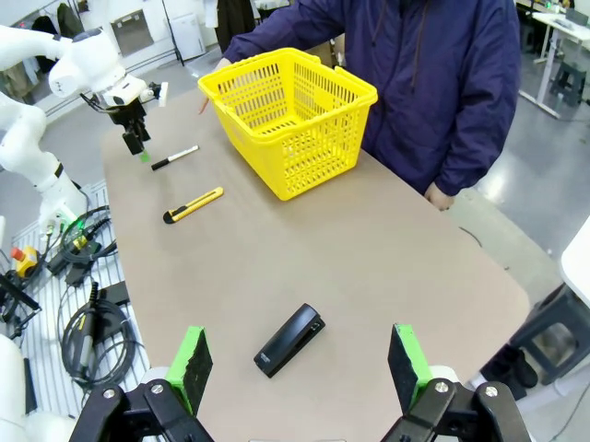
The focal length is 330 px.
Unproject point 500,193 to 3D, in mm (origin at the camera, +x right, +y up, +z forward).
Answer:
(1274, 218, 1807)

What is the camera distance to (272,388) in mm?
445

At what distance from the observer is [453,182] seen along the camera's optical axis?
0.668 metres

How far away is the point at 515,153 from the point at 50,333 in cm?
275.4

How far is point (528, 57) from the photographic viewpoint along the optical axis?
3191 millimetres

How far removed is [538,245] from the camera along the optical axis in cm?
153.5

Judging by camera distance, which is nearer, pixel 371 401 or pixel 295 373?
pixel 371 401

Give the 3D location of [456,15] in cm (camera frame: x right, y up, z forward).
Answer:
(28.9, 38.2, 46.1)

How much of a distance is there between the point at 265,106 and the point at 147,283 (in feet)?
1.718

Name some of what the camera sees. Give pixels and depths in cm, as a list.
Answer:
- basket (290, 114): 86.4 cm
- marker (176, 157): 82.8 cm

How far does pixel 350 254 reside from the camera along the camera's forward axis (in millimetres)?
577

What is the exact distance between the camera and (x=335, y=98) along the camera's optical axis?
0.682 m

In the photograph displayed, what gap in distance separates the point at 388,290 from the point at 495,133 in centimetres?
37.6

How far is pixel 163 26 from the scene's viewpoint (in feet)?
11.073

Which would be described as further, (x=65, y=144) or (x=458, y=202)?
(x=65, y=144)

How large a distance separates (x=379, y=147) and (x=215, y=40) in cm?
394.5

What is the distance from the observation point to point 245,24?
204.7 cm

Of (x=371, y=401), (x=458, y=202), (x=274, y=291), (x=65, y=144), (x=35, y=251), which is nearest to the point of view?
(x=371, y=401)
